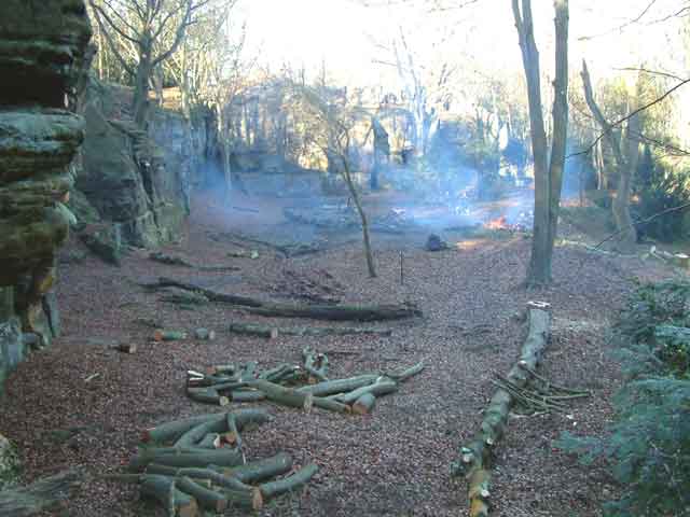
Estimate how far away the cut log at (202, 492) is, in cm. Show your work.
Endpoints: (176, 481), (227, 507)
Real size ≈ 43.3 cm
Size in the image = √((227 − 176)² + (507 − 481)²) = 57 px
Focal length ≈ 620 px
Distance from the camera = focal length × real size ÷ size in the image = 620 × 43.3 ÷ 57 = 471.0 cm
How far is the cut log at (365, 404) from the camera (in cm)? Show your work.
Endpoints: (352, 404), (375, 404)
Real size ≈ 26.3 cm
Size in the image = 375 − 352 = 23 px
Distance from the camera = focal length × real size ÷ size in the image = 620 × 26.3 ÷ 23 = 709.0 cm
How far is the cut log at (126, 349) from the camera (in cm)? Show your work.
Endpoints: (113, 347), (137, 349)
Real size ≈ 32.1 cm
Size in the image = √((137 − 113)² + (349 − 347)²) = 24 px
Distance from the camera = focal length × real size ÷ size in the image = 620 × 32.1 ÷ 24 = 829.2 cm
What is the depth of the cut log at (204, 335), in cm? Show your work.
Endpoints: (193, 333), (215, 335)
Real size ≈ 35.2 cm
Size in the image = √((215 − 193)² + (335 − 333)²) = 22 px
Distance from the camera = focal length × real size ÷ size in the image = 620 × 35.2 ÷ 22 = 992.0 cm
